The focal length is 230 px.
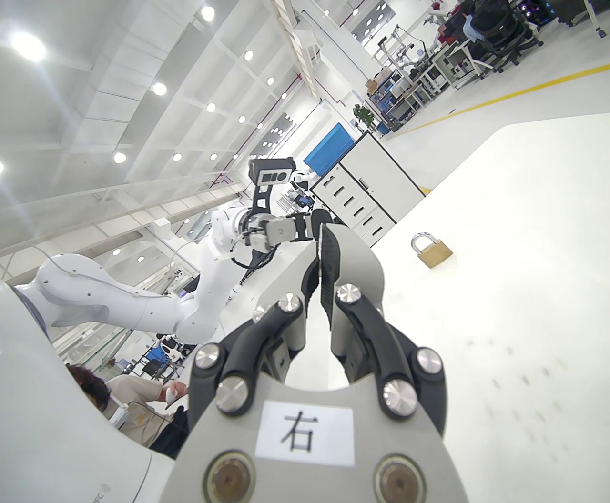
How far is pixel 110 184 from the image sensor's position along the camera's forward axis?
15.182 ft

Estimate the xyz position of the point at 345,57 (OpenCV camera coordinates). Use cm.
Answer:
(91.8, -464.7, 586.0)

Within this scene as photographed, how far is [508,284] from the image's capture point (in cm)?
26.1

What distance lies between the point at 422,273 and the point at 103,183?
626.0 centimetres

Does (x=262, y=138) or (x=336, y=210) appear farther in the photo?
(x=262, y=138)

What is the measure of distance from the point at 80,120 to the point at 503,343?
5143 mm

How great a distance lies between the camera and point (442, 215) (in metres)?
0.478

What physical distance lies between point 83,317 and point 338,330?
602 millimetres

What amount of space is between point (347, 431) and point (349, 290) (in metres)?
0.052

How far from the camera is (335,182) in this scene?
2.155 meters

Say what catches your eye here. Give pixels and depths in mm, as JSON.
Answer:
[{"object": "white label", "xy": [305, 433], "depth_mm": 58}]

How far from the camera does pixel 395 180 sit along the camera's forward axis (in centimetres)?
208.7

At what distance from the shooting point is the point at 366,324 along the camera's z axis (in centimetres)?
8.7

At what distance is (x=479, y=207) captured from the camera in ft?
1.296

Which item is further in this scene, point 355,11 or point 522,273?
point 355,11

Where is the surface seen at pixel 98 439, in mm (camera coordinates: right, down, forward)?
(-320, 308, 291)

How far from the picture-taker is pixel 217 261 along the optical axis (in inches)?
20.53

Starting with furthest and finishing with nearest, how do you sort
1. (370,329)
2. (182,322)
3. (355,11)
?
1. (355,11)
2. (182,322)
3. (370,329)
